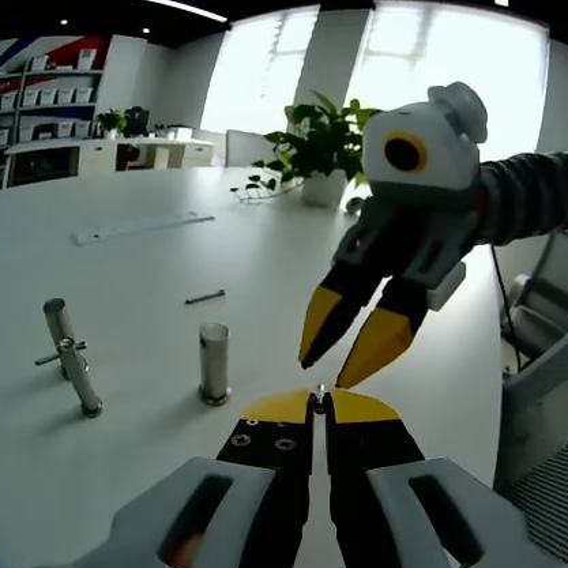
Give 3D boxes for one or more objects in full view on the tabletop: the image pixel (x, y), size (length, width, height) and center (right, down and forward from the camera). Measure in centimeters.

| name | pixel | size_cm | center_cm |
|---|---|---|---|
| silver metal cylinder | [214, 390] | [2.1, 1.4, 6.5] | [-4.9, 6.0, 19.3] |

